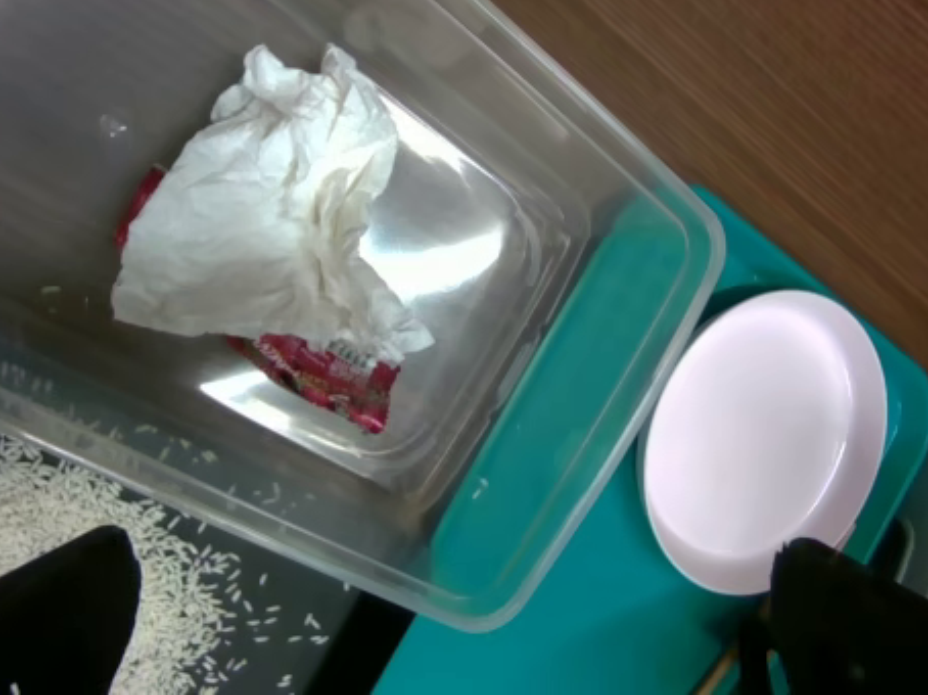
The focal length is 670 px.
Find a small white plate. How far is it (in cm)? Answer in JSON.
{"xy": [763, 440], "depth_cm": 41.6}
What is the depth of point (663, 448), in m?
0.388
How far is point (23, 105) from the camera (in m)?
0.260
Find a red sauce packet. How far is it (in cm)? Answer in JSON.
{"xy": [336, 379], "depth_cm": 27.5}
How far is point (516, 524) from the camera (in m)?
0.355
